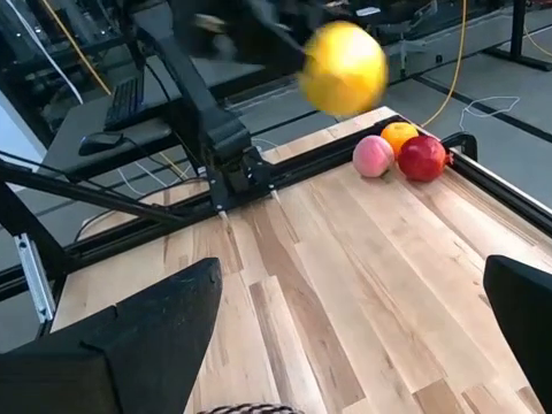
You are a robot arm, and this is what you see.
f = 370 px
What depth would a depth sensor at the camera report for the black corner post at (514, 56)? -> 10.2 ft
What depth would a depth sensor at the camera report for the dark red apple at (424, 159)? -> 2.1 ft
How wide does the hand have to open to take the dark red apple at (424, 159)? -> 0.3 ft
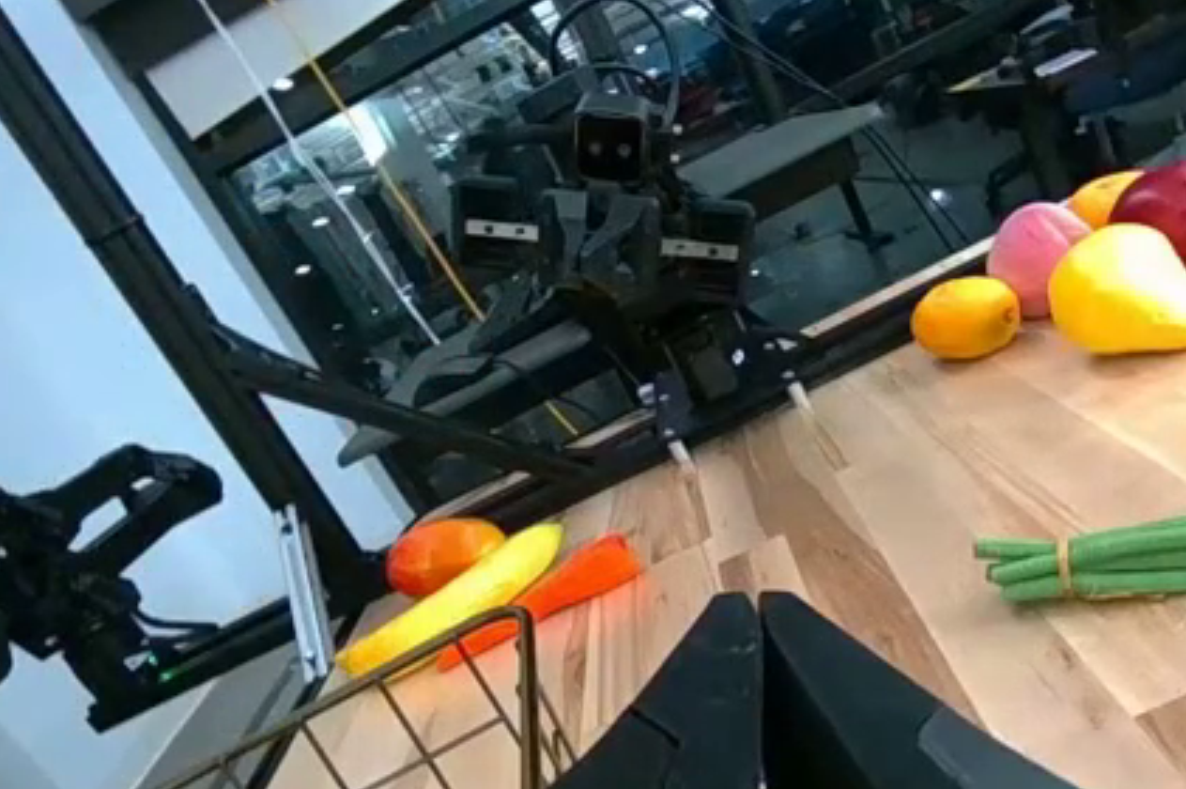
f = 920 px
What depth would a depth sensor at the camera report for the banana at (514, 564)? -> 2.1 ft
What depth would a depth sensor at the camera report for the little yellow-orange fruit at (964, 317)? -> 2.1 ft
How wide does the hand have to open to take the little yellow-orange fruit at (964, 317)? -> 0.2 ft
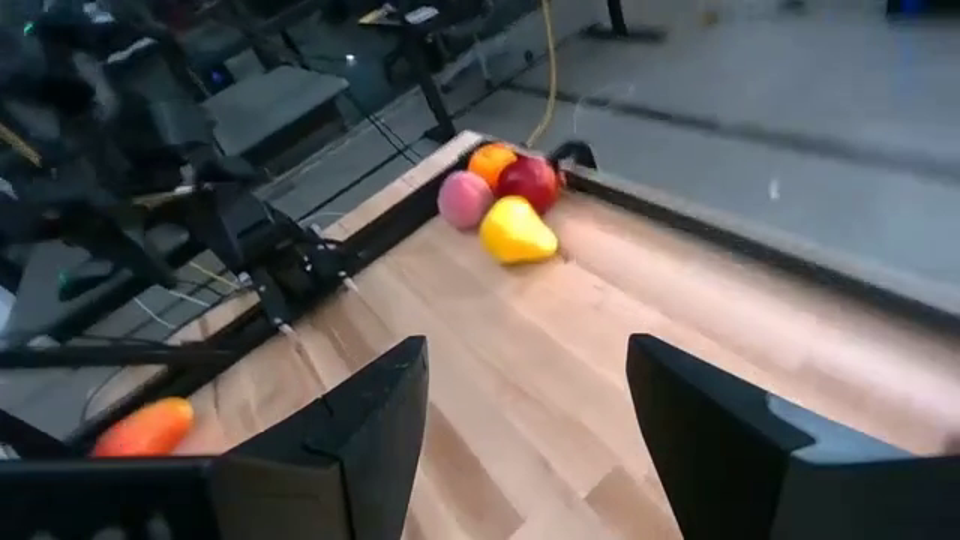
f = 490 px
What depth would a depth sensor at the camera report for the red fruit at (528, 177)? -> 2.1 ft
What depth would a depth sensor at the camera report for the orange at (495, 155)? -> 2.3 ft
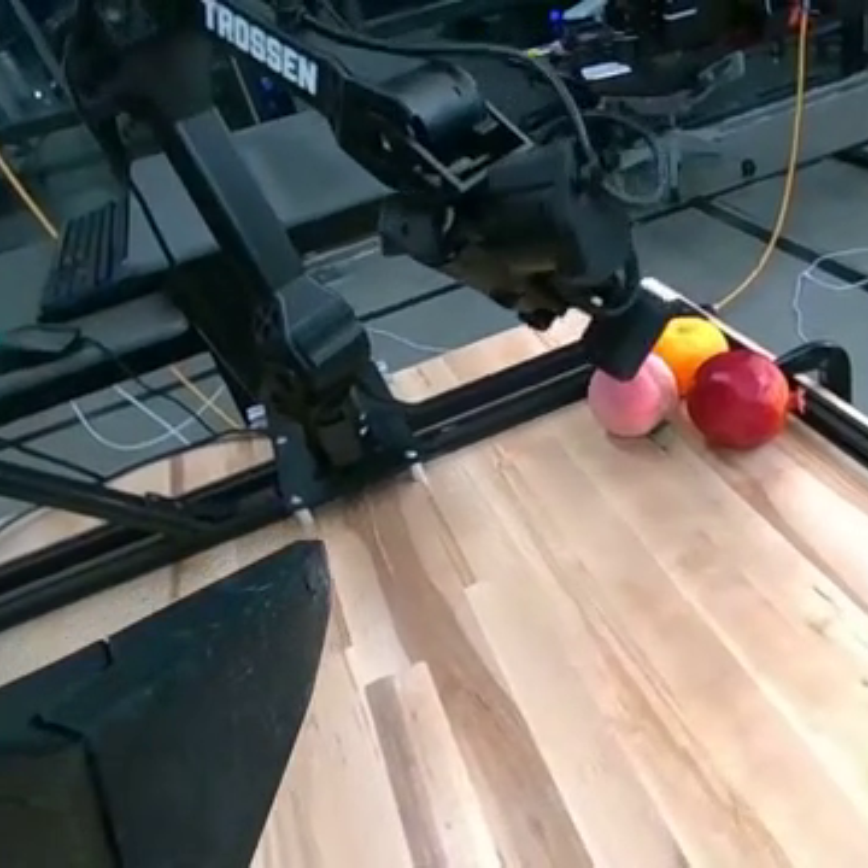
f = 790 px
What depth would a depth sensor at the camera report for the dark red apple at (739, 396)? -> 2.0 ft
